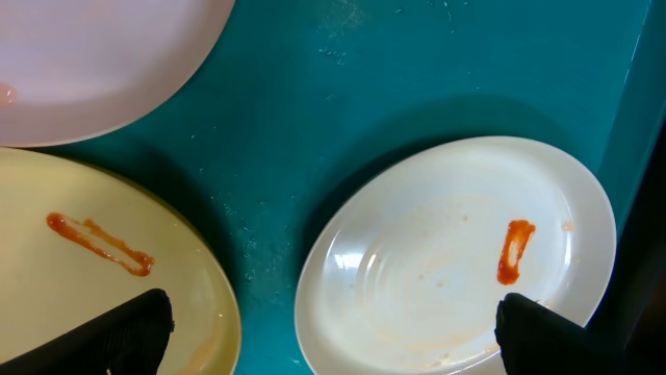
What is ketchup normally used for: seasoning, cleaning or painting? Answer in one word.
Seasoning

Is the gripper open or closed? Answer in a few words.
It is open

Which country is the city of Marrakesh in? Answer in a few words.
Morocco

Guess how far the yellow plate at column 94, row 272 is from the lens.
Approximately 17.0 centimetres.

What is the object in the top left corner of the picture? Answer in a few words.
A pale pink plate

